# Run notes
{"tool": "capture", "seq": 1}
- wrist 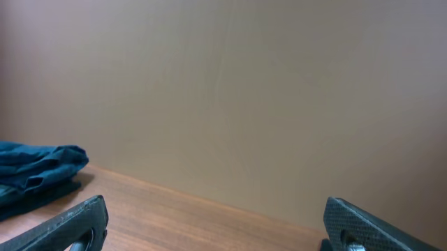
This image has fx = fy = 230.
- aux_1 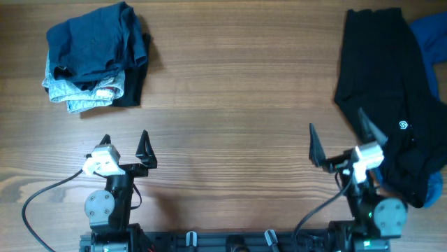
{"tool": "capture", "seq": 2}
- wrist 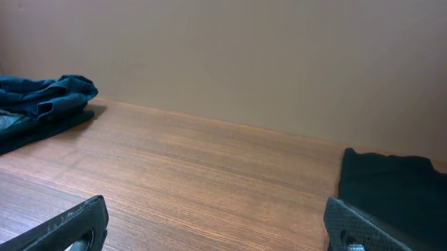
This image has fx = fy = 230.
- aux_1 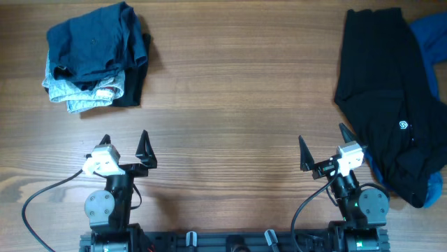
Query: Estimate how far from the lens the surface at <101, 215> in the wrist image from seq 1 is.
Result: 9.0 cm
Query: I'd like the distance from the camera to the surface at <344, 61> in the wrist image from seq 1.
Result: 51.3 cm
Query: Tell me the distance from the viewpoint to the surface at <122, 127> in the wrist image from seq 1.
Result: 70.8 cm
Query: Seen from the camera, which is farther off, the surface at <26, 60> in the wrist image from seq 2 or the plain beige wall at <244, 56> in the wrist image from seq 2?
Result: the surface at <26, 60> in the wrist image from seq 2
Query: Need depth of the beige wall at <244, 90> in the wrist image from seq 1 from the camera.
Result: 58.7 cm
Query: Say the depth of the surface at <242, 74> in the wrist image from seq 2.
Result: 58.3 cm
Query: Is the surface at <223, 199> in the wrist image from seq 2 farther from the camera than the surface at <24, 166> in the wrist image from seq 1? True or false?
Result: false
